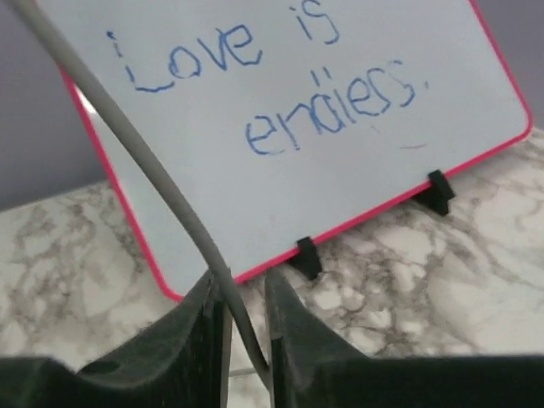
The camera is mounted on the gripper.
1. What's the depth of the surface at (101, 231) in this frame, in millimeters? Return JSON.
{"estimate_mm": 479}
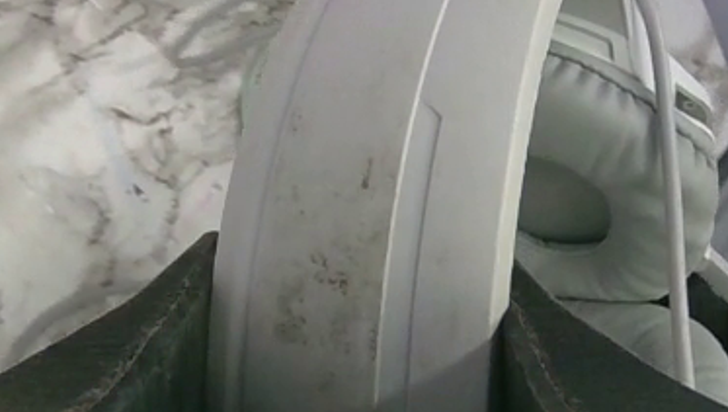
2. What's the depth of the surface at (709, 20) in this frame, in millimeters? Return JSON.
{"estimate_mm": 765}
